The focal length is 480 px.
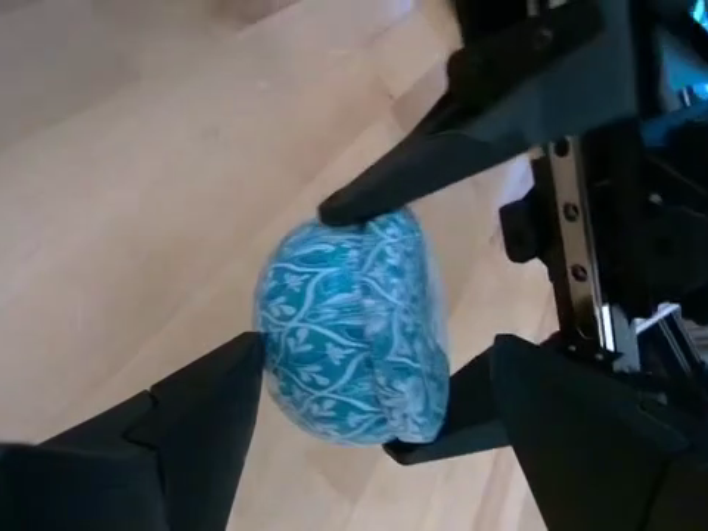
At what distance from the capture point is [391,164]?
4.42 inches

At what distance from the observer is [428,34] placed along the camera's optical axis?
16.58 inches

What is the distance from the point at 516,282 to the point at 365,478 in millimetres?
238

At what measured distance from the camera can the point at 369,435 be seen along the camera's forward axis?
0.109 metres

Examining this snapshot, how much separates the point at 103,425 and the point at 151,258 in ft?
0.528

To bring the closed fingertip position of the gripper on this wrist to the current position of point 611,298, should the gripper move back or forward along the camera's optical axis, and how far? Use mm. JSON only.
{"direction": "forward", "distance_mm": 47}

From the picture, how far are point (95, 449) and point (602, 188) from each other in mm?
145

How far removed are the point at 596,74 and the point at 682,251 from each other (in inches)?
2.54

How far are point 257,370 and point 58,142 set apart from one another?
159 millimetres

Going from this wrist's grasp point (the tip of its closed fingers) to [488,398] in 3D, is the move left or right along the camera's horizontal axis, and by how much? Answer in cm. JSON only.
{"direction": "right", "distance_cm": 3.4}

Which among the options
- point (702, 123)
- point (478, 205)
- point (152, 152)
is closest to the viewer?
point (702, 123)

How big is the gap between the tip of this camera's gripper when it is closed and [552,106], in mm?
70

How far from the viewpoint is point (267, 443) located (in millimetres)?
228

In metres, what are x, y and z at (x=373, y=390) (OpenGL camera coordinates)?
(0.004, -0.027, -0.105)

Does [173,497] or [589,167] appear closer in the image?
[173,497]

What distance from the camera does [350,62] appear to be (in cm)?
33.8

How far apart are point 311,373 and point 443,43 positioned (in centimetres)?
40.9

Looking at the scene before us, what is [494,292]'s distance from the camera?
399mm

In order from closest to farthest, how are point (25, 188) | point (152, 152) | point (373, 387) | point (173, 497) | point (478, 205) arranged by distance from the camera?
1. point (173, 497)
2. point (373, 387)
3. point (25, 188)
4. point (152, 152)
5. point (478, 205)

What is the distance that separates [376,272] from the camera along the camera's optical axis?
104 mm

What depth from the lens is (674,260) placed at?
0.144m

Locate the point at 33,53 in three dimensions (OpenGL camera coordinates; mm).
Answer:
(-135, 89, -194)

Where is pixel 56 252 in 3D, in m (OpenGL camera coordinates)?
(-0.118, 0.005, -0.183)

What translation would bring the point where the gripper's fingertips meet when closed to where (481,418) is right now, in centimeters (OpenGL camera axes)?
(3.1, -2.3, -2.5)

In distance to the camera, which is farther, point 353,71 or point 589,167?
point 353,71

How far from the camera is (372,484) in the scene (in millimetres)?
266

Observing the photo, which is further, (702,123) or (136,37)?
(136,37)
